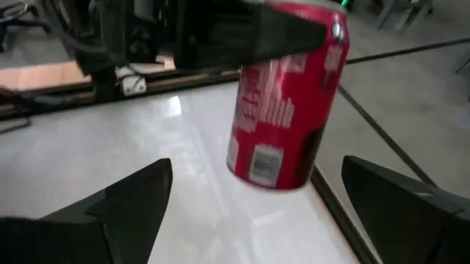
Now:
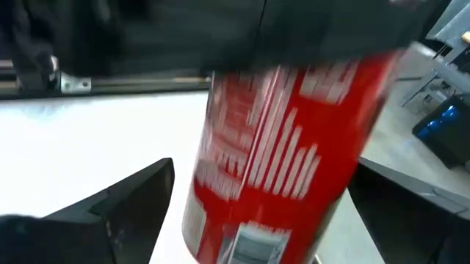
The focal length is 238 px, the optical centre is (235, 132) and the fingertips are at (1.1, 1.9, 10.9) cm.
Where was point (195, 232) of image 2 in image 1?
[233, 155]
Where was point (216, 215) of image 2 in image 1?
[243, 142]
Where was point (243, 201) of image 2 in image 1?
[257, 132]
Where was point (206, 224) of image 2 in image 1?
[238, 149]
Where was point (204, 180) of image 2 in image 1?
[237, 124]
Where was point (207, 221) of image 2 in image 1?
[239, 147]
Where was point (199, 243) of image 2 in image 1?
[235, 161]
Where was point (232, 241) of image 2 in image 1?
[252, 156]
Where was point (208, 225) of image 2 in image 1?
[239, 149]
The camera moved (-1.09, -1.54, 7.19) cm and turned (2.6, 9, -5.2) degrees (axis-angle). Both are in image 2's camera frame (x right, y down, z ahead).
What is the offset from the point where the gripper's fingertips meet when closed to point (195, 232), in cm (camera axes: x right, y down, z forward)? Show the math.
Same point in image 1: (233, 155)
Lens distortion: small
With the camera's turn undone = (233, 155) rotated by (-2.6, -9, 5.2) degrees = (193, 164)
Parallax in y = 164 - 232 = -68 px
Pixels from centre = 164 - 132 = 32 px
Depth = (focal length * move down - pixels from centre * move ahead) / parallax = (238 * (-1.54) - 32 * 7.19) / (-68) = (-366.52 - 230.08) / (-68) = -596.6 / (-68) = 8.8 cm
Right of the camera = (x - centre x) * depth / focal length = (195 - 235) * 8.8 / 238 = -1.5 cm
Down from the camera = (y - centre y) * depth / focal length = (232 - 132) * 8.8 / 238 = 3.7 cm
Offset = (right, down, depth) - fingertips = (-1.5, 3.7, 8.8) - (1.1, 1.9, 10.9) = (-2.6, 1.8, -2.1) cm
Would the fingertips close on that exact spot? maybe
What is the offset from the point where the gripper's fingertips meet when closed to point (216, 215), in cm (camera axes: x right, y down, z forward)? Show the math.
Same point in image 1: (243, 142)
Lens distortion: small
With the camera's turn undone = (243, 142) rotated by (-2.6, -9, 5.2) degrees = (204, 152)
Parallax in y = 152 - 215 = -63 px
Pixels from centre = 152 - 132 = 20 px
Depth = (focal length * move down - pixels from centre * move ahead) / parallax = (238 * (-1.54) - 20 * 7.19) / (-63) = (-366.52 - 143.8) / (-63) = -510.32 / (-63) = 8.1 cm
Right of the camera = (x - centre x) * depth / focal length = (216 - 235) * 8.1 / 238 = -0.6 cm
Down from the camera = (y - centre y) * depth / focal length = (215 - 132) * 8.1 / 238 = 2.8 cm
Offset = (right, down, depth) - fingertips = (-0.6, 2.8, 8.1) - (1.1, 1.9, 10.9) = (-1.7, 0.9, -2.8) cm
Would the fingertips close on that exact spot? maybe
